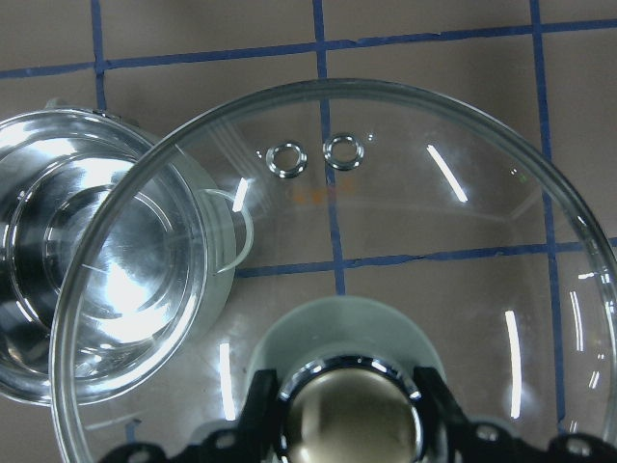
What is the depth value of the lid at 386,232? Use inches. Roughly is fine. 19 in
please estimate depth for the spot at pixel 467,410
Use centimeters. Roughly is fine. 49 cm
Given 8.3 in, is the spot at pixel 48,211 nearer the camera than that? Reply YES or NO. NO
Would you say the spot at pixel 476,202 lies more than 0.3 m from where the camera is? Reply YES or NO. YES
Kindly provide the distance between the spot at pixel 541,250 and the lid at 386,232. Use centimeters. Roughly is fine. 17 cm
